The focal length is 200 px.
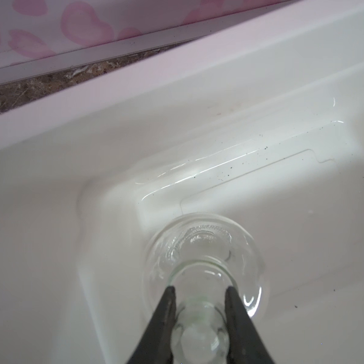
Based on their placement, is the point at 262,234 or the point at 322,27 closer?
the point at 322,27

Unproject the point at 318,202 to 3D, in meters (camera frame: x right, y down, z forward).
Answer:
(0.161, 0.023, 0.227)

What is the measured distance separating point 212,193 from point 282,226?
0.294 feet

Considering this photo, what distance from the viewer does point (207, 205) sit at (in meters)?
0.236

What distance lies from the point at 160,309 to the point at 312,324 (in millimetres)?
241

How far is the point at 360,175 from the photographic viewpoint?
0.223 metres

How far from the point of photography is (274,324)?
0.228m

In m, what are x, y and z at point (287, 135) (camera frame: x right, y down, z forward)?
(0.124, -0.051, 0.229)

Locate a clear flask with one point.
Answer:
(205, 252)

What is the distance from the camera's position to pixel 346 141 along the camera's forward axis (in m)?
0.225

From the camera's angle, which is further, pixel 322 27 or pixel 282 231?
pixel 282 231

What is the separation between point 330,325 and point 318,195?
5.55 inches

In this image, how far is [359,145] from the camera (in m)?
0.224

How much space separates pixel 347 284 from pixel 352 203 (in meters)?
0.089

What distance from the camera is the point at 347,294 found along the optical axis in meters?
0.220

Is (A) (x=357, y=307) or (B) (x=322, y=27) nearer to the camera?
(B) (x=322, y=27)

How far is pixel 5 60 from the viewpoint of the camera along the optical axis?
0.291 meters

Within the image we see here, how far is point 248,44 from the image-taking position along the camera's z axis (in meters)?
0.081
